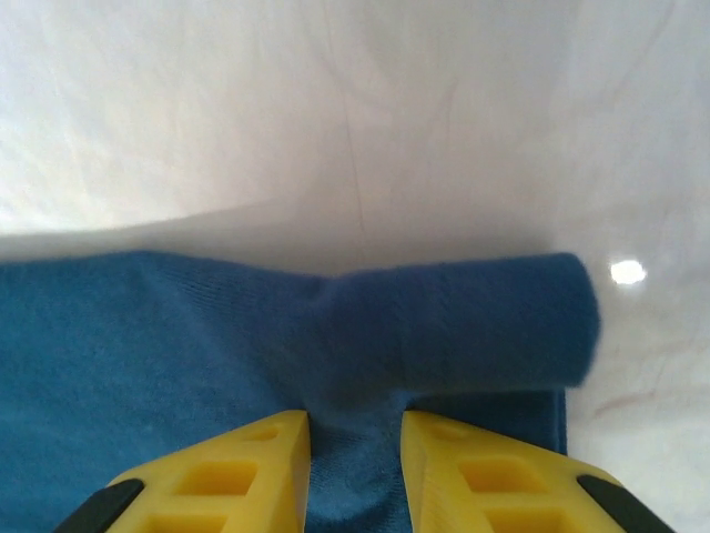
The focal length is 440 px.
Input: How far back from the lens is the point at (365, 315)?
Output: It's about 7.9 cm away.
Input: what is distance between the point at (130, 54) and the point at (450, 322)
Output: Approximately 6.7 cm.
Input: what is distance of the point at (291, 261) to the camera
Output: 7.9 cm from the camera.
Input: Depth reading at the point at (678, 194)?
Output: Looks like 6.1 cm.
Input: Check whether the distance from the camera to the point at (450, 322) exceeds 5 cm. Reply YES or NO.
Output: YES
Input: Report the depth value at the point at (586, 198).
Output: Around 6.3 cm.
Input: In this picture, how far from the camera is the point at (585, 392)?
Output: Close to 8.1 cm.
